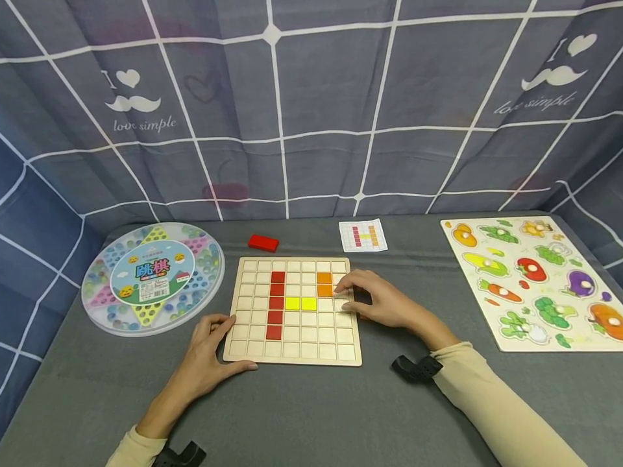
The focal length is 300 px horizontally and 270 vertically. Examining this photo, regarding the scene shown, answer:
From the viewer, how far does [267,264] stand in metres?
0.60

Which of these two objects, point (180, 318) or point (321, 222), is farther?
point (321, 222)

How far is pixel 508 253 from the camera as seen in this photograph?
2.062ft

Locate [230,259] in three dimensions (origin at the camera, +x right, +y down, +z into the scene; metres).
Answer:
(-0.168, 0.059, 0.606)

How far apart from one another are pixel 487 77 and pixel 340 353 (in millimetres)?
508

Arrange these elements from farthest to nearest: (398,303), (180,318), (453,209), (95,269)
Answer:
(453,209)
(95,269)
(180,318)
(398,303)

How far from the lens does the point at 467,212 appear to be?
71.7 centimetres

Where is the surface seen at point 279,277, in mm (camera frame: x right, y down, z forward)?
(-63, 96, 582)

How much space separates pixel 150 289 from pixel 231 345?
20.1cm

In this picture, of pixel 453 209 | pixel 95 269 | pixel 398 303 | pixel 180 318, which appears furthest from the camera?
pixel 453 209

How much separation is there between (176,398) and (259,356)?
0.14 metres

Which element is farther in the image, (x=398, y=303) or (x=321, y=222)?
(x=321, y=222)

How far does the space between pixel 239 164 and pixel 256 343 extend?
360 mm

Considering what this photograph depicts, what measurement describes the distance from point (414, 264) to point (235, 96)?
46.7 centimetres

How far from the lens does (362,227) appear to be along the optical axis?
0.68 meters

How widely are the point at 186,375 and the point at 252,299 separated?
0.587 ft

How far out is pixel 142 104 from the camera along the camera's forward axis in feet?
1.46

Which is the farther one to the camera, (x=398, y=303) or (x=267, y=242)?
(x=267, y=242)

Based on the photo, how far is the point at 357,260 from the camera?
0.62 m

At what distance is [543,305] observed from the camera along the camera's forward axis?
1.827 feet

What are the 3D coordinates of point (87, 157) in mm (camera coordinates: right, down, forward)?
(-417, -159, 512)

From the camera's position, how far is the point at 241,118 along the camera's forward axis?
1.534ft

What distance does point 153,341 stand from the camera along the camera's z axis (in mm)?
492
